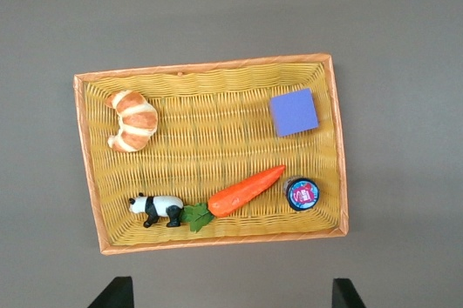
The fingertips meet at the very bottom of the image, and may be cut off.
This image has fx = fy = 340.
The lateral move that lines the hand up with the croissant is 170 millimetres to the left.
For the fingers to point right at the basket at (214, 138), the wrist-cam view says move up.
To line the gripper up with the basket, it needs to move 57 millimetres to the left.
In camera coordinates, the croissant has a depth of 522 millimetres.
